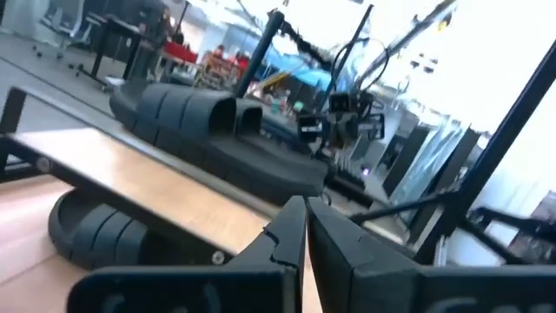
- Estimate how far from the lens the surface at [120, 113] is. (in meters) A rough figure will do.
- 0.29 m
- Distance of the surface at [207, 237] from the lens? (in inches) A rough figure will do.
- 7 in
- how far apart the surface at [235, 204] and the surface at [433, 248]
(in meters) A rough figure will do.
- 0.64 m
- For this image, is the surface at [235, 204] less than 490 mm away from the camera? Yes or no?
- yes
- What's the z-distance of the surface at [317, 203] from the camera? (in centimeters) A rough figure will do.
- 10 cm
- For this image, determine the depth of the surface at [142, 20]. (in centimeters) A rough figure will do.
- 354 cm
